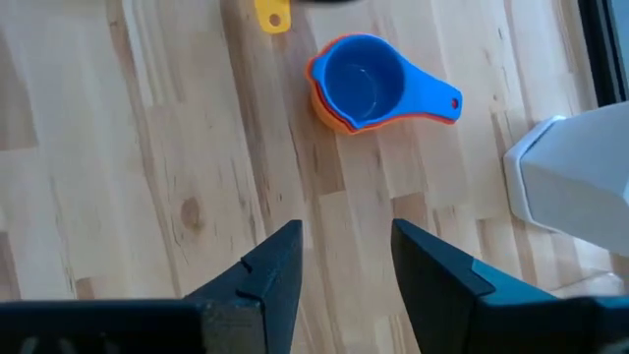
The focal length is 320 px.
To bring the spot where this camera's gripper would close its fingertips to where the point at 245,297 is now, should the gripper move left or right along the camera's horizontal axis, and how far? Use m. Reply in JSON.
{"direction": "left", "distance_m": 0.024}

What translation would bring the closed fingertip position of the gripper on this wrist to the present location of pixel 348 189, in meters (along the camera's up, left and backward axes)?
(0.007, -0.017, -0.219)

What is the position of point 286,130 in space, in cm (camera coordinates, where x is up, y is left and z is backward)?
(4.8, 3.5, -32.0)

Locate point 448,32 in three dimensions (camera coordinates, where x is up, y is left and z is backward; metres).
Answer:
(0.160, -0.140, -0.349)

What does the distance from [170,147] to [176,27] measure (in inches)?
4.63

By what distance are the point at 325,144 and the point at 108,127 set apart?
0.21 m

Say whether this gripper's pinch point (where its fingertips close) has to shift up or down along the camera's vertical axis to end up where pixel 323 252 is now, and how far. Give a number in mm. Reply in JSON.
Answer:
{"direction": "down", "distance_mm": 56}

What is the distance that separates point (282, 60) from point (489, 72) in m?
0.23

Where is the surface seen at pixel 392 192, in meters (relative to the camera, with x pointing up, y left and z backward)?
(-0.014, -0.075, -0.335)

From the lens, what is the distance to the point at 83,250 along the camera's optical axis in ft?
0.95

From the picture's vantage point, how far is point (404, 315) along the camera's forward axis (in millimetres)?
334

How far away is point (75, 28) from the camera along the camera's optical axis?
0.29m

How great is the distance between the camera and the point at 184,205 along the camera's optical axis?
304 mm

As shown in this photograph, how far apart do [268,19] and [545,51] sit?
1.038 ft

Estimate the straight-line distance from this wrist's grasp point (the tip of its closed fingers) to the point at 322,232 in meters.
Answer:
0.22

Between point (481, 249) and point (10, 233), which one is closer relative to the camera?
point (10, 233)

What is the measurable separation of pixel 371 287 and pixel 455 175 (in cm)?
15.0

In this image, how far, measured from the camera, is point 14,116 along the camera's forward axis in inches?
11.17

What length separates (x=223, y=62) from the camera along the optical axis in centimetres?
31.3

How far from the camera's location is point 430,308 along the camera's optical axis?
3.03 inches

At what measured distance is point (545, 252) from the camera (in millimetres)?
360

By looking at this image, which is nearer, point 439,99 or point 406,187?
point 439,99

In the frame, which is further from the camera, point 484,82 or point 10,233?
point 484,82

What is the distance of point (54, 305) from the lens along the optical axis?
35mm

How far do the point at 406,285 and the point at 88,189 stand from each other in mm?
312
